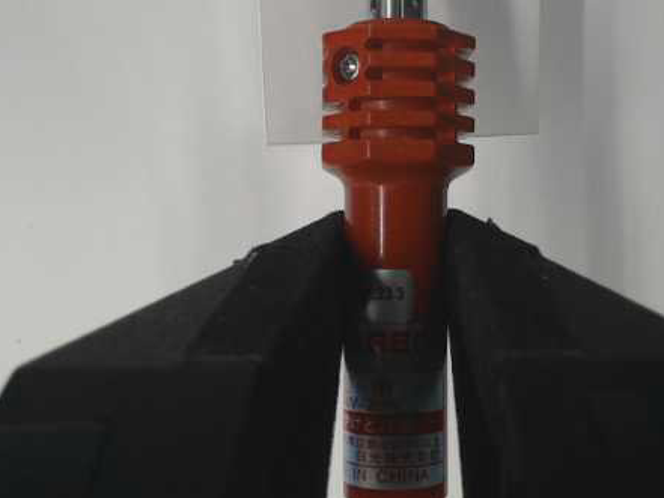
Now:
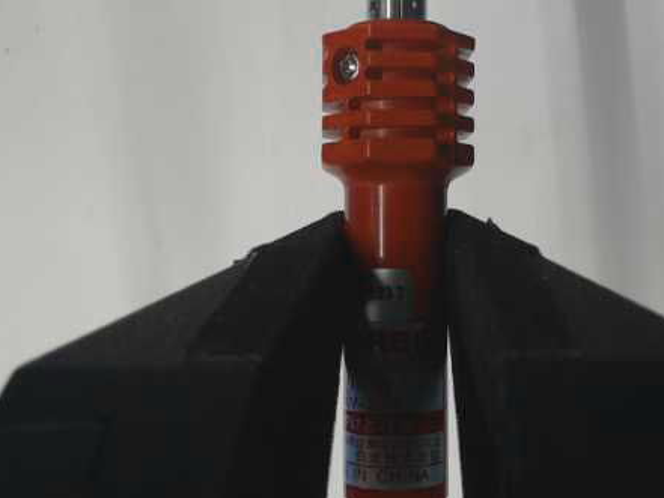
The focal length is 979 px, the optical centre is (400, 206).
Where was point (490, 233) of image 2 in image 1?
on the gripper
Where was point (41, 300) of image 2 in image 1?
out of view
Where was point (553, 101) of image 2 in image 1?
hidden
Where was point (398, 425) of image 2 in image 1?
moved
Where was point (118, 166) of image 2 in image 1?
hidden
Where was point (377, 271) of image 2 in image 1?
moved
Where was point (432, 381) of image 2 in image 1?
on the gripper
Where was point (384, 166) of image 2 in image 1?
moved
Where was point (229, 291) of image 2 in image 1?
on the gripper
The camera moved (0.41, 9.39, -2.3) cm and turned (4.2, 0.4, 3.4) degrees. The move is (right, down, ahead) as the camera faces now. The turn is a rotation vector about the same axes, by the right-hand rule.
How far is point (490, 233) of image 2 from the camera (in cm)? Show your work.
Same point in image 1: it moves with the camera, so can't triangulate
Depth by eye ≈ 13.6 cm
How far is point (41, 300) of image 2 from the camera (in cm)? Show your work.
Same point in image 1: out of view, so can't triangulate
Depth by eye ≈ 24.7 cm
